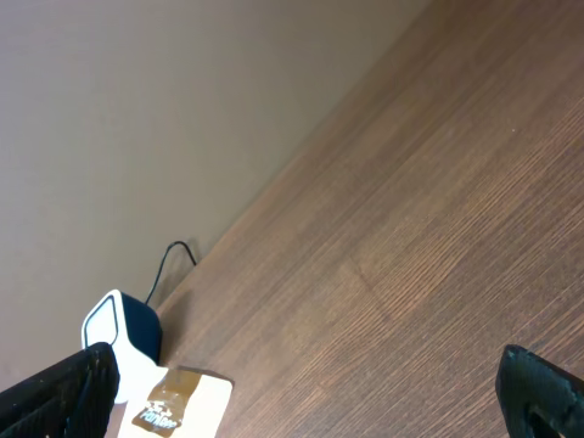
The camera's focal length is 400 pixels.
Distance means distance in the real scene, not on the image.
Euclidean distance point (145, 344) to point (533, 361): 51.8 centimetres
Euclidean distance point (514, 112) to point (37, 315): 69.4 centimetres
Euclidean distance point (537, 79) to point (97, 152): 53.1 centimetres
